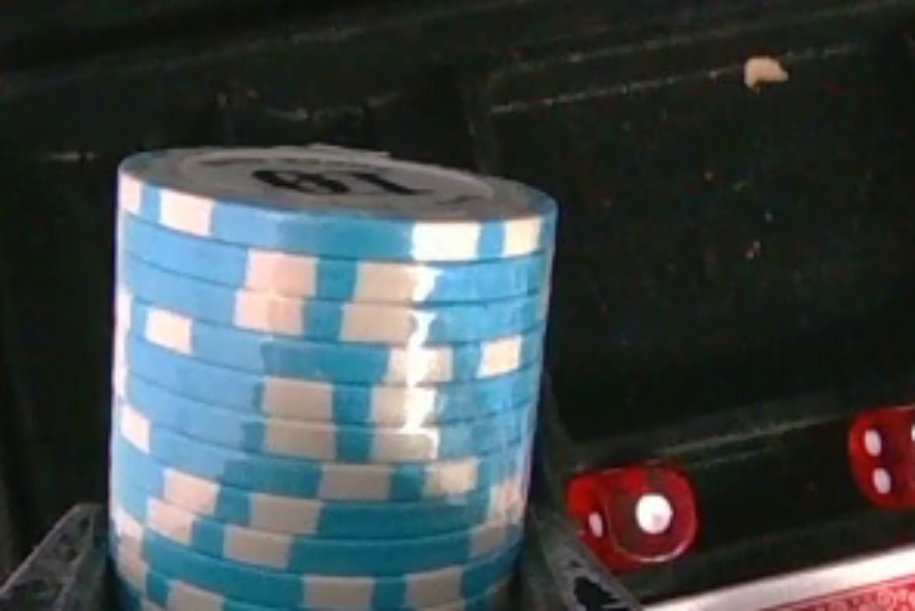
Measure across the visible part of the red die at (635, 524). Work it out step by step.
Real size ~ 1.7 cm
Endpoints: (623, 468), (644, 565)
Size in pixels = sqrt((644 - 623)**2 + (565 - 468)**2) = 99 px
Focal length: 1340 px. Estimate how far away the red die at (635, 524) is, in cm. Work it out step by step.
Distance from the camera = focal length * real size / size in pixels = 1340 * 1.7 / 99 = 23.0 cm
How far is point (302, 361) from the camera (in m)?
0.107
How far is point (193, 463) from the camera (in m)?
0.111
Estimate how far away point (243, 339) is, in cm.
10.7
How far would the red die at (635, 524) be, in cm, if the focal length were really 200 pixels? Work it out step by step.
Distance from the camera = focal length * real size / size in pixels = 200 * 1.7 / 99 = 3.4 cm
